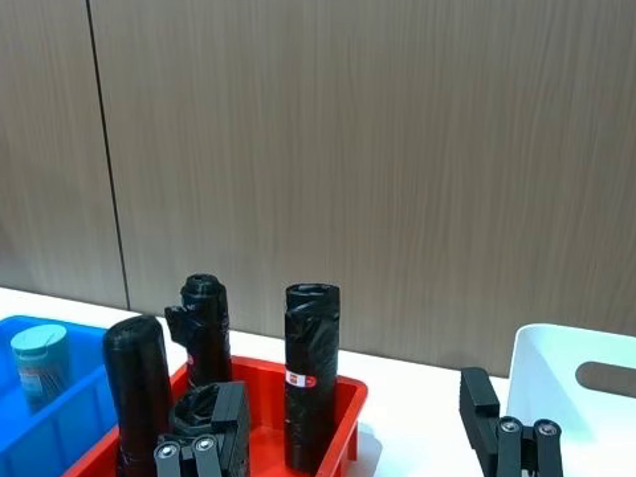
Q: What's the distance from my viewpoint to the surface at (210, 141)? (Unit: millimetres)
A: Approximately 632 millimetres.
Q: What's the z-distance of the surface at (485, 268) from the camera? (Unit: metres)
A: Roughly 0.561 metres from the viewpoint.
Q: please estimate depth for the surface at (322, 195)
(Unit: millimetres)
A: About 602 millimetres.
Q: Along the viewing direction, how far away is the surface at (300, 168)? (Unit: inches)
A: Maybe 23.7 inches.
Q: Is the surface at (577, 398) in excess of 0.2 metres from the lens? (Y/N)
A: Y.
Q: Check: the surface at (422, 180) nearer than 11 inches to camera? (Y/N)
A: N.
